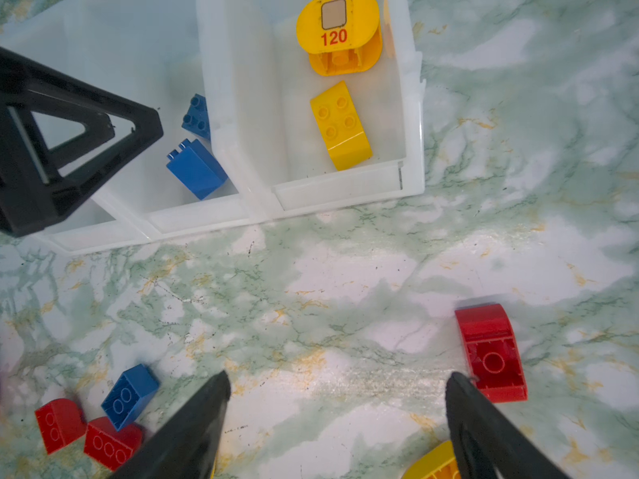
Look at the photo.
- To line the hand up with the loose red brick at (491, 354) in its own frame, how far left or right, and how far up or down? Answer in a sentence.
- The in-plane displacement from the gripper axis to the loose red brick at (491, 354) amounts to 11 cm right and 6 cm down.
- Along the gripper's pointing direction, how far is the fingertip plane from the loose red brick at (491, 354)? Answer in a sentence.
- The loose red brick at (491, 354) is 7 cm ahead.
